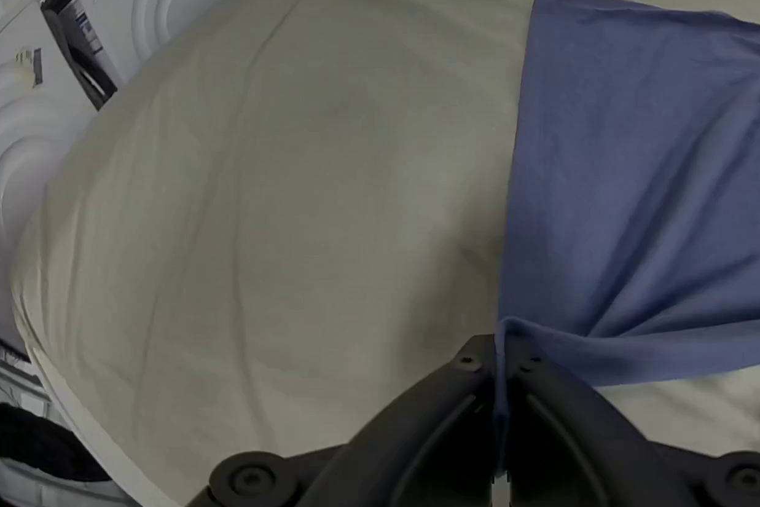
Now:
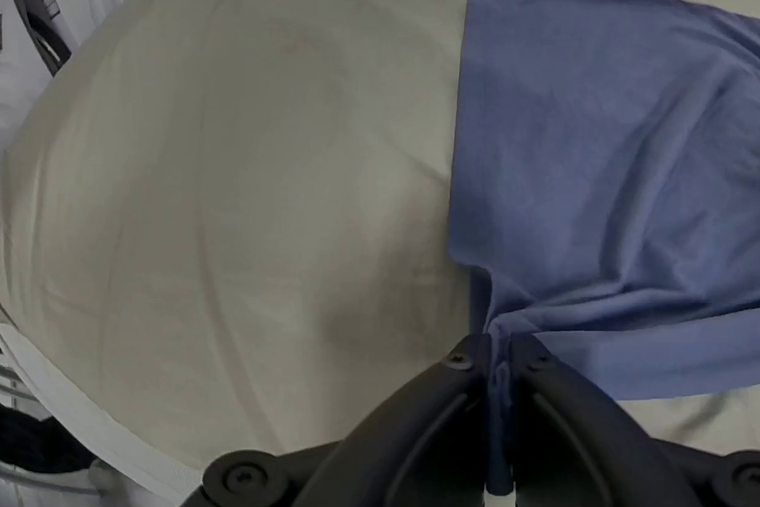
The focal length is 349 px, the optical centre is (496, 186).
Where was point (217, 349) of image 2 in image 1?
[258, 442]
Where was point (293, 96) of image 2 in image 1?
[339, 161]
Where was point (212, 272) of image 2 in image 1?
[251, 359]
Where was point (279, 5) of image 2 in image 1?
[323, 52]
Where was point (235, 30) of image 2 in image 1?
[277, 79]
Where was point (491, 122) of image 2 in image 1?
[563, 196]
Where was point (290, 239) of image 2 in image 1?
[336, 333]
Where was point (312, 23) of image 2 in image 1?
[358, 73]
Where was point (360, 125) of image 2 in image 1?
[414, 199]
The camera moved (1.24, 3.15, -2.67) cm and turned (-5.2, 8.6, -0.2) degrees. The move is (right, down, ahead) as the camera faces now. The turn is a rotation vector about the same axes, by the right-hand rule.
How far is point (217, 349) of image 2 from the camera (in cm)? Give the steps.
Match in image 1: (258, 442)
Lens distortion: too large to triangulate
Depth ≈ 13.9 cm
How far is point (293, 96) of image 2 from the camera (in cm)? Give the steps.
Match in image 1: (339, 161)
Lens distortion: too large to triangulate
Depth ≈ 24.2 cm
